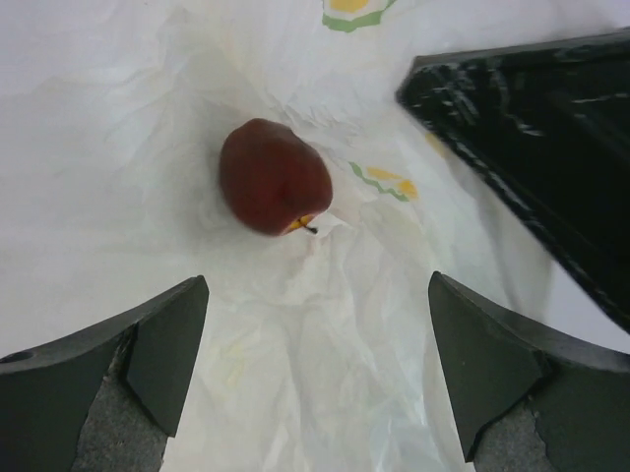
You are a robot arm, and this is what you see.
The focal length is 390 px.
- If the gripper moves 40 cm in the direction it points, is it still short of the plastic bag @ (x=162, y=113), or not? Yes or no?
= No.
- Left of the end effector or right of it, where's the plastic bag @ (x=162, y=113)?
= left
